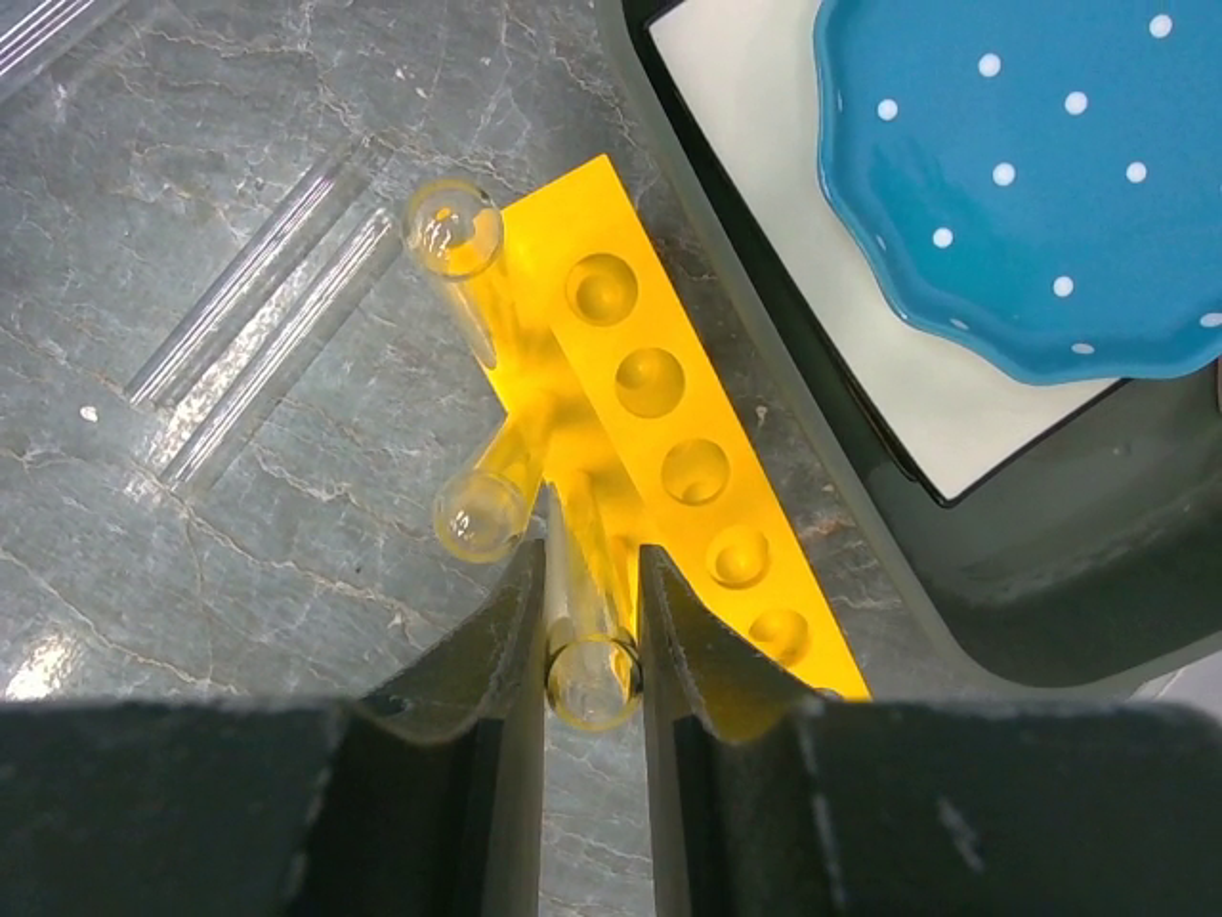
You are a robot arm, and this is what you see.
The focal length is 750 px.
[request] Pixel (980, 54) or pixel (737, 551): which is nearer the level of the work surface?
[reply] It's pixel (980, 54).
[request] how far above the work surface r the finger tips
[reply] I'd estimate 17.9 centimeters.
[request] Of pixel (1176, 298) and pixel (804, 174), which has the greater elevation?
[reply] Pixel (1176, 298) is higher.
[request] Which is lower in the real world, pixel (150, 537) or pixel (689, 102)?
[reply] It's pixel (150, 537).
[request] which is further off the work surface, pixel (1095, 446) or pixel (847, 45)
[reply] It's pixel (847, 45).
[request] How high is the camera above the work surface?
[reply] The camera is at 32.1 centimeters.
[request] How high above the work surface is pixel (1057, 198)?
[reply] It's 5.3 centimeters up.
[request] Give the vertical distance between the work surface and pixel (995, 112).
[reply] Its height is 5.0 centimeters.
